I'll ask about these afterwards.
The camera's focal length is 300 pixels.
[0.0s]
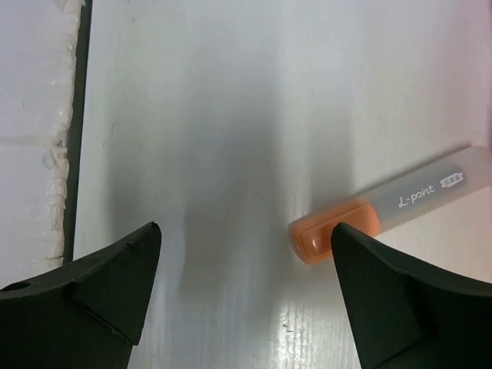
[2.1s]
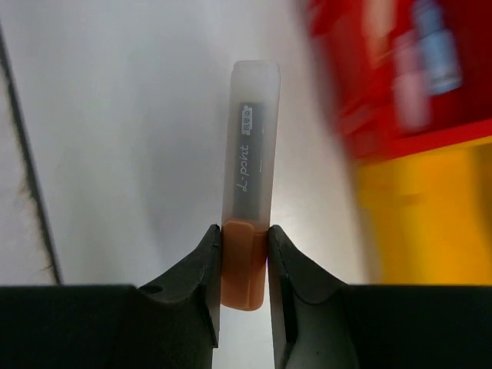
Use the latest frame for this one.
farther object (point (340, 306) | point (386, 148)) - Point (386, 148).
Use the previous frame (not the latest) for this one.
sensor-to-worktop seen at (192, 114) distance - 17.8 centimeters.
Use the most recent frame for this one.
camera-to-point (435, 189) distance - 25.6 centimeters.
